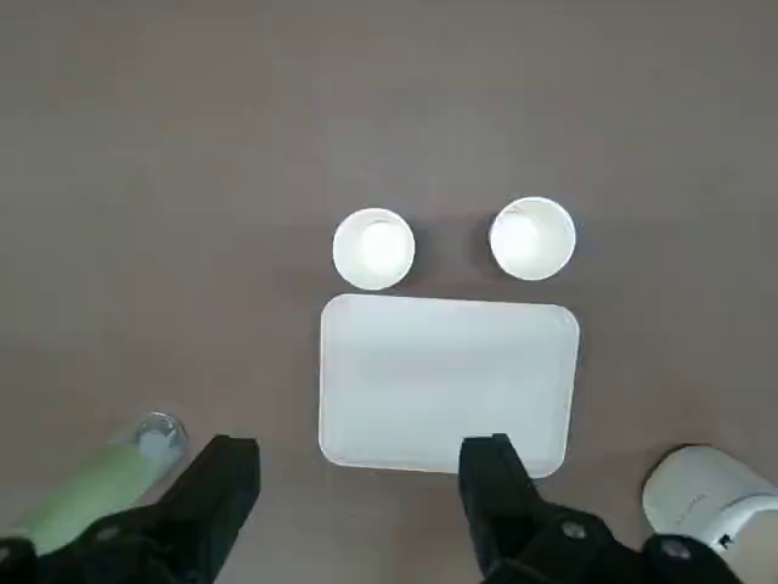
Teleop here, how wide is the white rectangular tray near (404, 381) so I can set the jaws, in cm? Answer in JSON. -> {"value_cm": 21.6}
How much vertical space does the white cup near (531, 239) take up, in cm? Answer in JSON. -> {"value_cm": 10.0}
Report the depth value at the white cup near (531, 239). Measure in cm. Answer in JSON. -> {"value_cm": 53.6}
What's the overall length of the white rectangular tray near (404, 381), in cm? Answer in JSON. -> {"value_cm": 30.6}
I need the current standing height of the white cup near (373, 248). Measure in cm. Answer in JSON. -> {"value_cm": 7.5}
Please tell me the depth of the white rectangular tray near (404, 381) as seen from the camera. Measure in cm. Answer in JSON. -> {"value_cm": 57.6}
